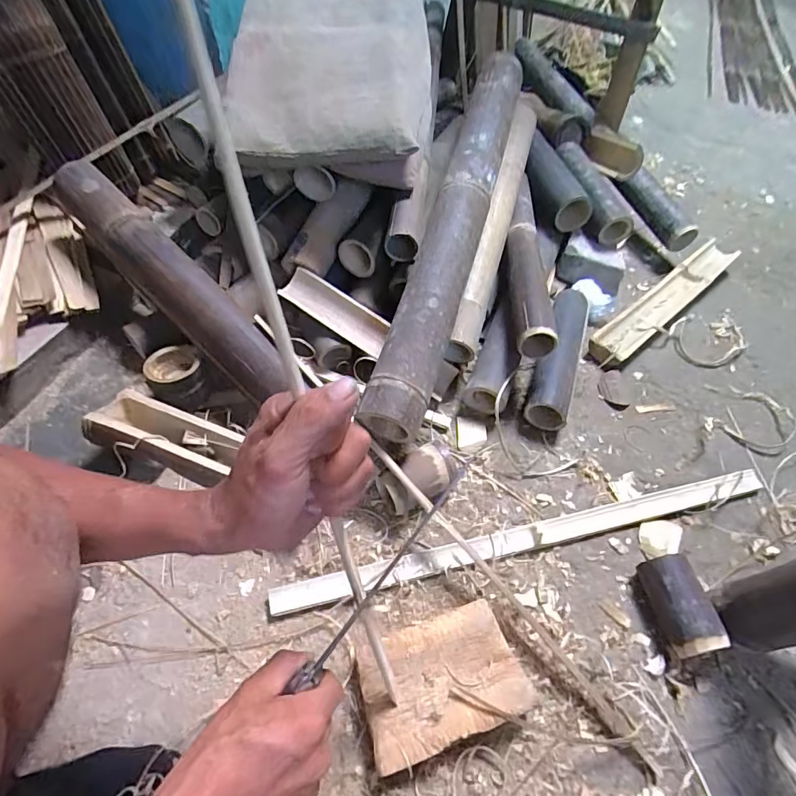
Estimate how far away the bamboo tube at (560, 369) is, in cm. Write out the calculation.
Edge pixels: (576, 289), (540, 431)
Actual size ≈ 24.1 cm
Size in pixels = √((576 − 540)² + (431 − 289)²) = 146 px
Focal length ≈ 460 px
Distance = focal length × actual size ÷ size in pixels = 460 × 24.1 ÷ 146 = 75.9 cm
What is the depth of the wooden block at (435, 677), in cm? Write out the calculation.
Edge pixels: (373, 753), (533, 685)
Actual size ≈ 18.6 cm
Size in pixels = √((533 − 373)² + (753 − 685)²) = 174 px
Distance = focal length × actual size ÷ size in pixels = 460 × 18.6 ÷ 174 = 49.2 cm
